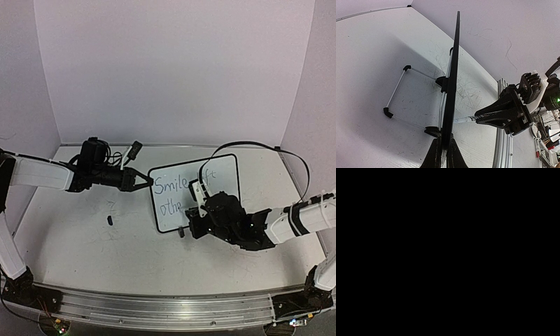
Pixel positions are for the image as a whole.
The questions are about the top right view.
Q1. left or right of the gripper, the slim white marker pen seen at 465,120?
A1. right

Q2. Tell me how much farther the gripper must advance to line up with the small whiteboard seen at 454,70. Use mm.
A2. about 28 mm

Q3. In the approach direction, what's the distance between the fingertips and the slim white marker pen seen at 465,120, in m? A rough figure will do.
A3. about 0.10 m

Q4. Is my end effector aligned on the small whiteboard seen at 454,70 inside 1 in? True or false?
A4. false

